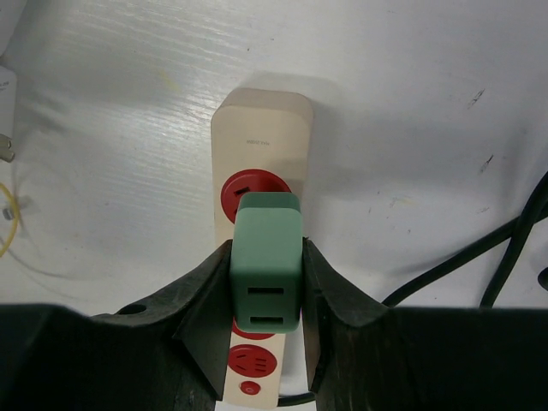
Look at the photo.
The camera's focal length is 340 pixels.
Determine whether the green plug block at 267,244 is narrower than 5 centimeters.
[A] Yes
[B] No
A
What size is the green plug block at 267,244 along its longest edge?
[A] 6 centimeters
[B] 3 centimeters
A
